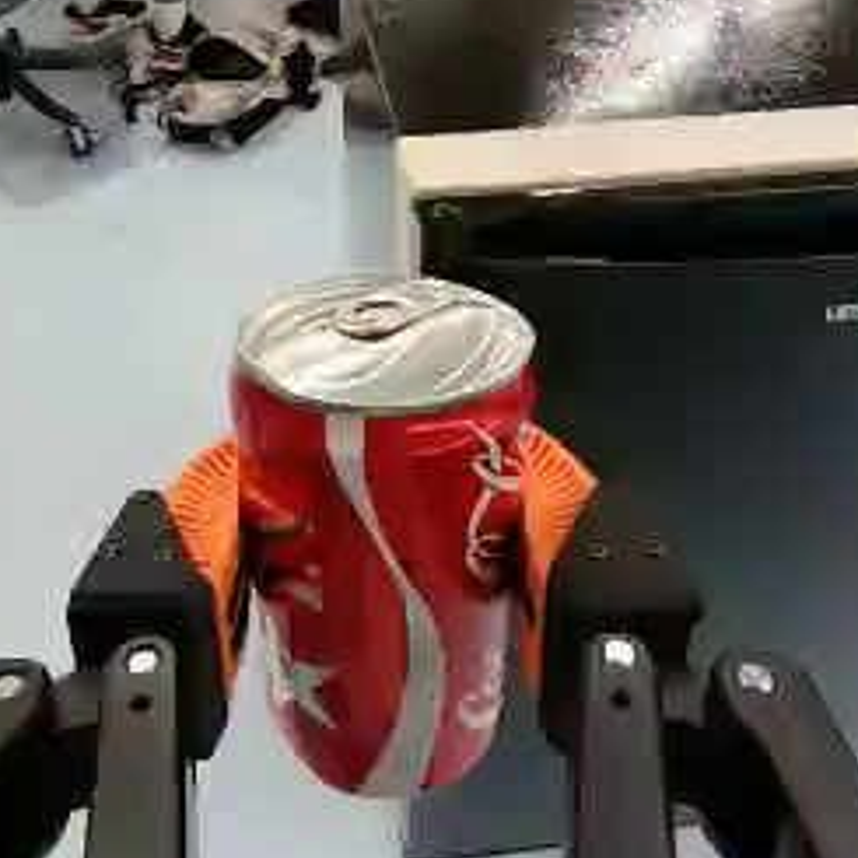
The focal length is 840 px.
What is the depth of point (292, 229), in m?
1.763
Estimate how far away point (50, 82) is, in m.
2.283
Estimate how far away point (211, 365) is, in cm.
144.0
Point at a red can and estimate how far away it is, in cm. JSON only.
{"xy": [386, 393], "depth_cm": 14.5}
